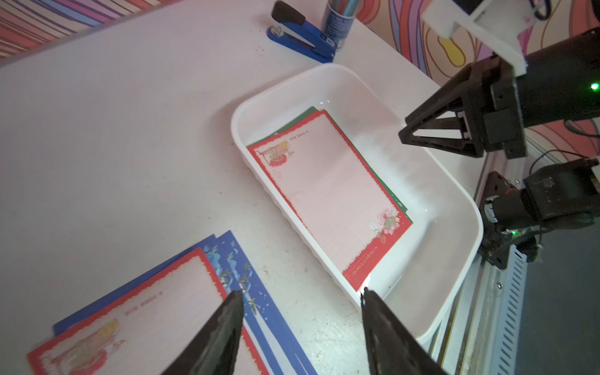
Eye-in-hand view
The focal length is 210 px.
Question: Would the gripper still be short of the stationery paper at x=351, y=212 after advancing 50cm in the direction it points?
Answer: no

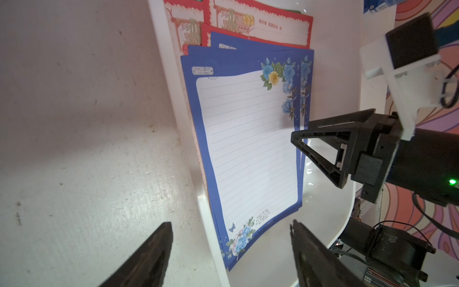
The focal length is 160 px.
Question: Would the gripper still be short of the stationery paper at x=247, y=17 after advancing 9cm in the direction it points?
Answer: yes

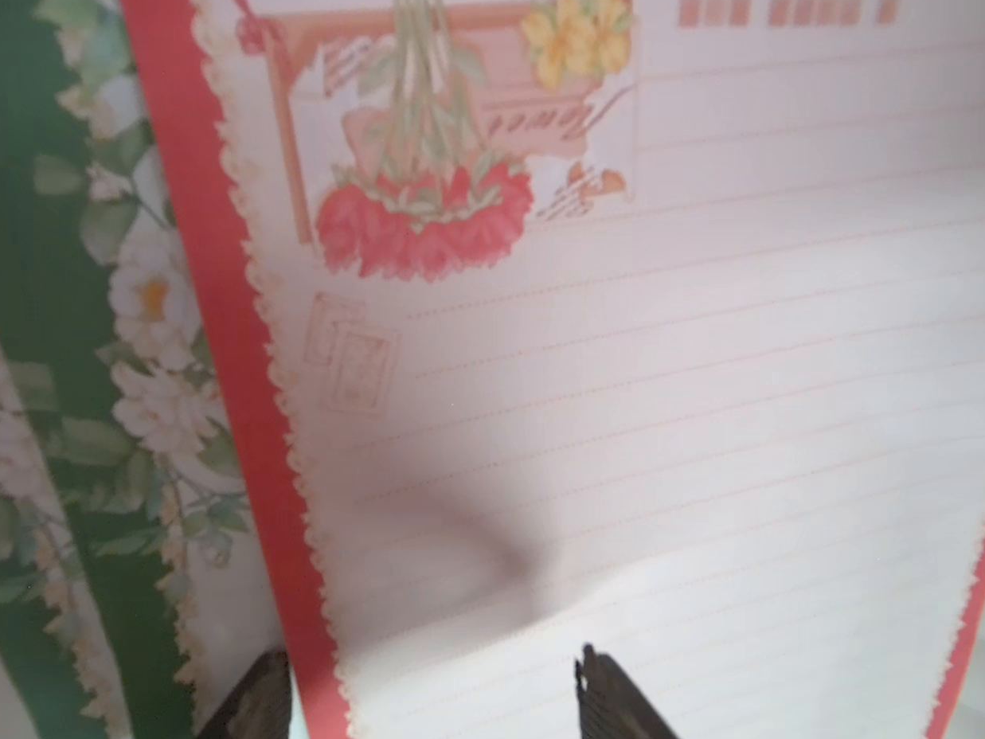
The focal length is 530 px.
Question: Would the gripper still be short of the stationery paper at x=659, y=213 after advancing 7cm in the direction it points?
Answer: no

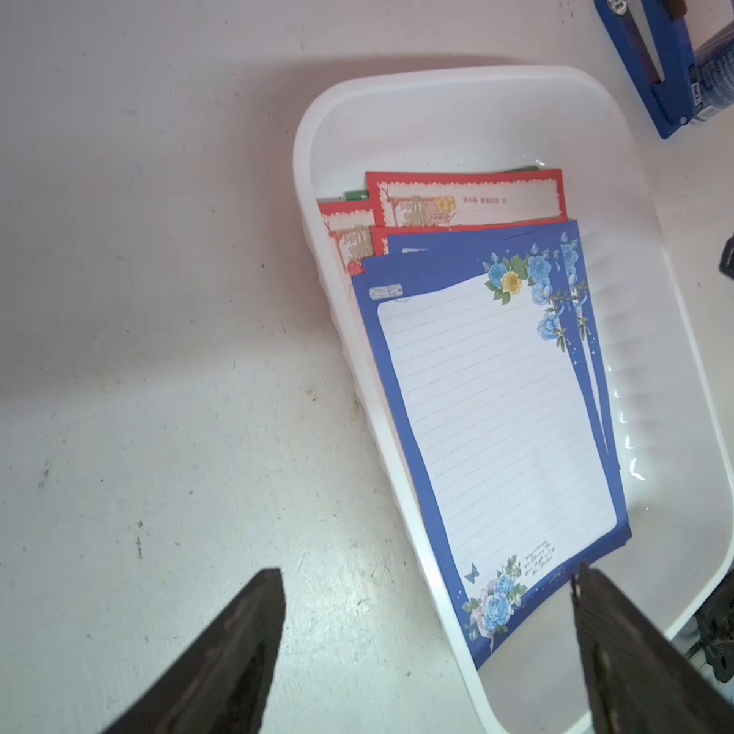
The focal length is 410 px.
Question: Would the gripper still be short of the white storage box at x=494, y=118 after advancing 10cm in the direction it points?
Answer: yes

